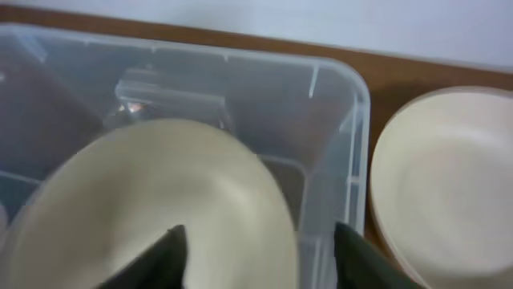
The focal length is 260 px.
**Along the approach direction, how far is the plate @ (442, 168) past the fingertips? Measure in centimetres.**
About 16.0 cm.

**In order to align with the plate @ (442, 168), should the arm translate left or right?**
right

